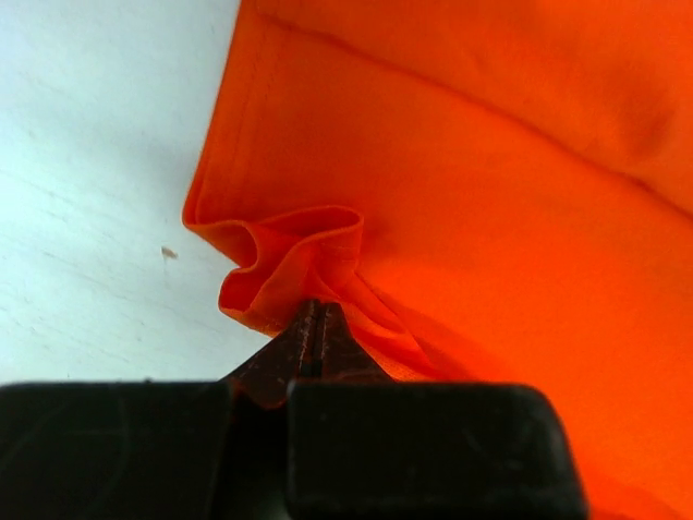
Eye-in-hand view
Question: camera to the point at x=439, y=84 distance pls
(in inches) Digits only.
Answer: 5.3

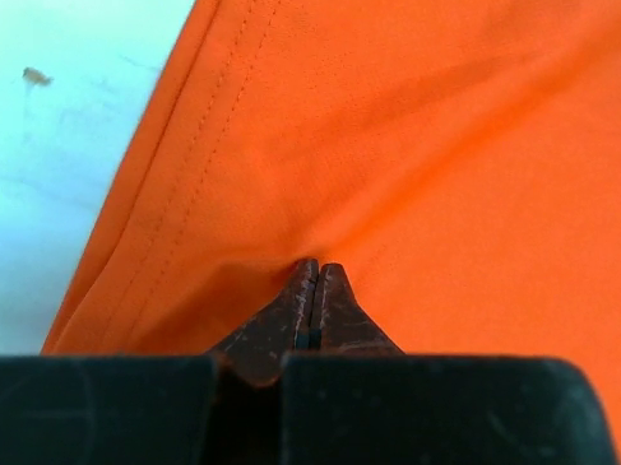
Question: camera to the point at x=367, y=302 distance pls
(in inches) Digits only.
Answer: 6.4

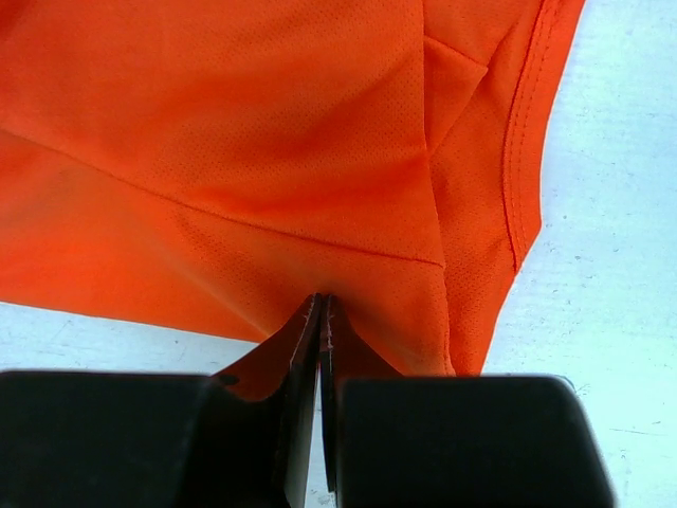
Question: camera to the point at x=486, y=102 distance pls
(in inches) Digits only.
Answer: 5.7

